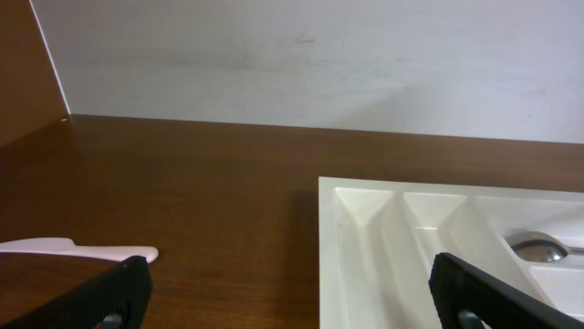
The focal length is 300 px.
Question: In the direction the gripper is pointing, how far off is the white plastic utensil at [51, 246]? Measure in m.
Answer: That'd be 0.177 meters.

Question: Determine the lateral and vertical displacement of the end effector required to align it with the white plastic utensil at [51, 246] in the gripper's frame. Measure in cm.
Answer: Move the gripper 26.4 centimeters to the left and 14.8 centimeters down.

